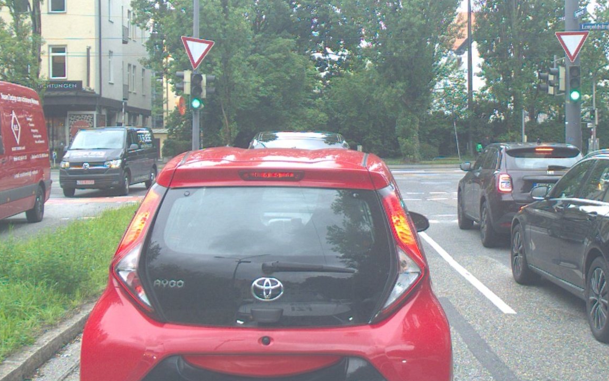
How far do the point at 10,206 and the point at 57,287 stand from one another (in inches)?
313

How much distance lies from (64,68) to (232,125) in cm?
1984

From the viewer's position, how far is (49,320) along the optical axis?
663cm

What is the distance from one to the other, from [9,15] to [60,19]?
3.53m

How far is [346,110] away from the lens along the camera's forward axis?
59.4 meters

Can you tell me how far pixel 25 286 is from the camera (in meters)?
7.58

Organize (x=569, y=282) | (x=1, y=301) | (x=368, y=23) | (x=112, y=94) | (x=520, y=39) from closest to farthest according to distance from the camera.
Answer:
(x=1, y=301)
(x=569, y=282)
(x=368, y=23)
(x=520, y=39)
(x=112, y=94)

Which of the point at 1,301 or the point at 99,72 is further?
the point at 99,72

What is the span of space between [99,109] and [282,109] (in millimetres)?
12853

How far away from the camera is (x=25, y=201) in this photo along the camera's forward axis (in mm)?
15754

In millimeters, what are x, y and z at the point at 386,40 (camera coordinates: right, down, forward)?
(4859, -8462, 50503)

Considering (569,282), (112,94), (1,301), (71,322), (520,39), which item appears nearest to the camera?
(1,301)

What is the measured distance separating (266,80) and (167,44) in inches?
296

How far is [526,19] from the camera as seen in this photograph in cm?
5751

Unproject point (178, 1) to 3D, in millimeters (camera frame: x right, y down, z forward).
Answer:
(-7288, -10436, 49647)

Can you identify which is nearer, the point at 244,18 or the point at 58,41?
the point at 244,18

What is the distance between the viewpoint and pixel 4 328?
6.08 meters

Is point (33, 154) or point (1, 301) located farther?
point (33, 154)

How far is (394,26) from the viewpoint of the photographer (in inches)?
2013

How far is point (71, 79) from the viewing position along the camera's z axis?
5931 cm

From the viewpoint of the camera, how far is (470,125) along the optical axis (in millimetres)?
59549

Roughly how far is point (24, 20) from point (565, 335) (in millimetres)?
52297

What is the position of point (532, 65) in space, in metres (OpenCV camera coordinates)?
(15.68, -8.21, 58.34)
